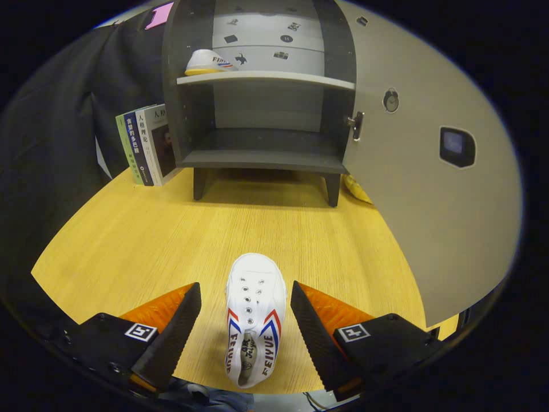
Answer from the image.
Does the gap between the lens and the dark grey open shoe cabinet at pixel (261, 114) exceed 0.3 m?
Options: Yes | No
Yes
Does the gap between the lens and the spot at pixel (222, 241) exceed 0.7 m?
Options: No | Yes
No
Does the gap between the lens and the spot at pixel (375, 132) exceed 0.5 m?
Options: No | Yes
No
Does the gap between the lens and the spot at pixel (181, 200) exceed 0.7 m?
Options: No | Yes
No
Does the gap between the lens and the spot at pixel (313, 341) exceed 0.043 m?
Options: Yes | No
Yes
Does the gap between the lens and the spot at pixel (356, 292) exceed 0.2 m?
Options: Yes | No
Yes
